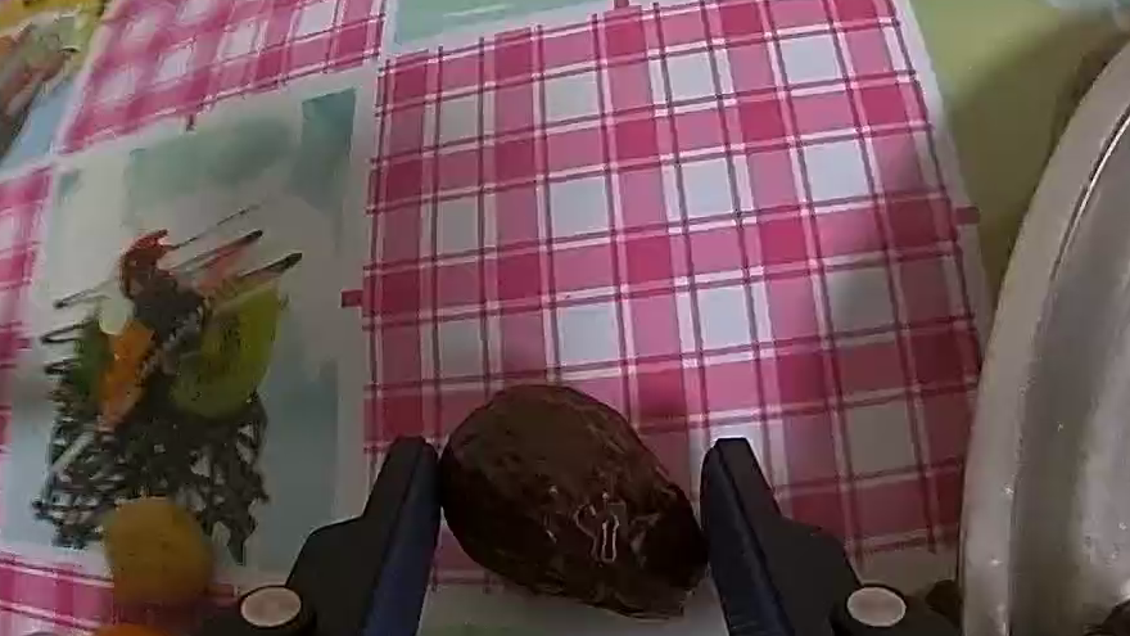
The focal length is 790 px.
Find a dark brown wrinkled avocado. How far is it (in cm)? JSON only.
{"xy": [555, 496], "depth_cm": 10.8}
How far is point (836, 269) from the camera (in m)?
0.144
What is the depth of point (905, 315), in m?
0.137
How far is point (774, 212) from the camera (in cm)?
15.1
